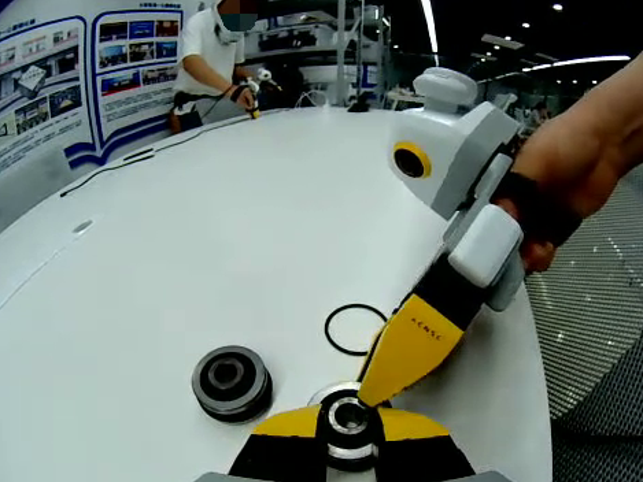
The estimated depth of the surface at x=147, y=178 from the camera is 539 mm.
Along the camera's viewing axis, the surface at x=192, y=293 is 215 mm out.
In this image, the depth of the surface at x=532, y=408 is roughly 112 mm.
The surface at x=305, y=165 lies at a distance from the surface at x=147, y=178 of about 348 mm.
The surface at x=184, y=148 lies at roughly 779 mm from the camera.
